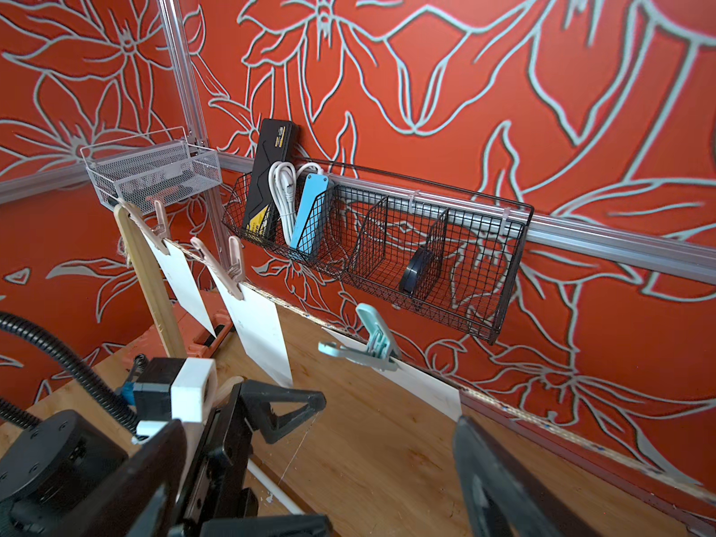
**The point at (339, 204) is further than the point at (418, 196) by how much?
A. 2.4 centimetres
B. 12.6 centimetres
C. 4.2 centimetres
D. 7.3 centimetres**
B.

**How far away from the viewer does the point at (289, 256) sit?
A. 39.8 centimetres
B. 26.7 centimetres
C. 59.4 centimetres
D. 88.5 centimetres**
C.

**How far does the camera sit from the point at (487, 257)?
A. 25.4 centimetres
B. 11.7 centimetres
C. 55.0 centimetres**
C.

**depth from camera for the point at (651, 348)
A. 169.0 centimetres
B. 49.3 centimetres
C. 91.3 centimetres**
B.

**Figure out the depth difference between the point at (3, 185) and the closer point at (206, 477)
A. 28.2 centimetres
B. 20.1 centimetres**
A.

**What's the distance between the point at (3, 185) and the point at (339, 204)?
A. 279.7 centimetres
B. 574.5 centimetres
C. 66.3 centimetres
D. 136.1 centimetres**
C.

